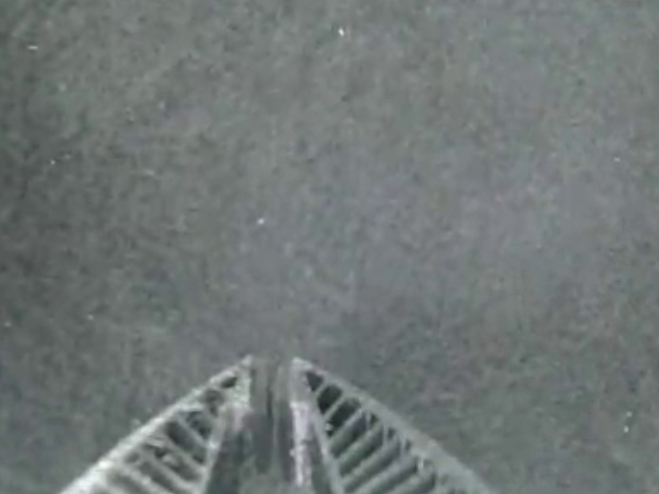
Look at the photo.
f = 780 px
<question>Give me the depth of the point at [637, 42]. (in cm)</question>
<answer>17.6 centimetres.</answer>
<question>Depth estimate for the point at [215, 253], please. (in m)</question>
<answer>About 0.160 metres from the camera.</answer>
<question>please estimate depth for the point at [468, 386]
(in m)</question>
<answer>It's roughly 0.167 metres from the lens.</answer>
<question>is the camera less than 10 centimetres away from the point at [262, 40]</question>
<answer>No</answer>
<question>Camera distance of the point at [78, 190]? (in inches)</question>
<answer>Its depth is about 6.2 inches.</answer>
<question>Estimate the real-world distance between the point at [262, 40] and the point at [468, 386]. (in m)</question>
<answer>I'd say 0.085 metres.</answer>
